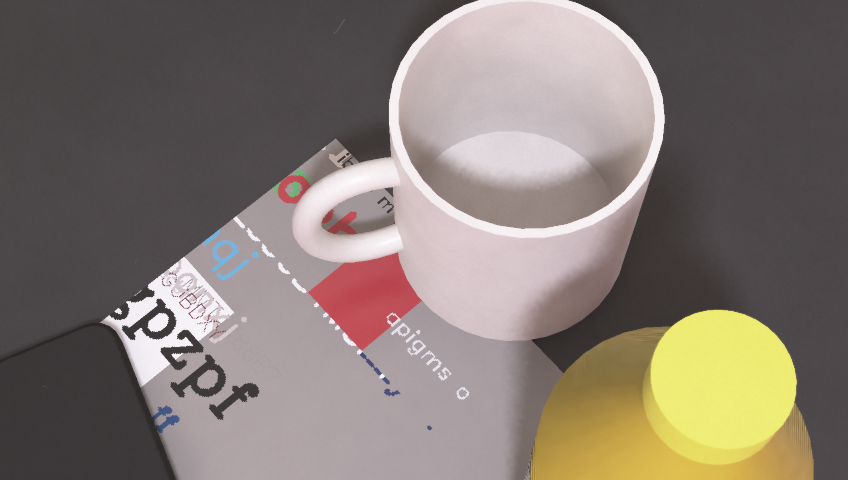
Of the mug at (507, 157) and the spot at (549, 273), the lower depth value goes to the spot at (549, 273).
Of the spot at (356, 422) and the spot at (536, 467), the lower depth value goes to the spot at (536, 467).
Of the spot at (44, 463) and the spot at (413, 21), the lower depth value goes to the spot at (44, 463).
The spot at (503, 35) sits 49 centimeters from the camera.
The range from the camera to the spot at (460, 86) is 51 centimeters.
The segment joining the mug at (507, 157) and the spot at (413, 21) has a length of 7 centimeters.
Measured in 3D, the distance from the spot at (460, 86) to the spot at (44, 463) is 20 centimeters.
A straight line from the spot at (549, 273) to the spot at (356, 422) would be 10 centimeters long.
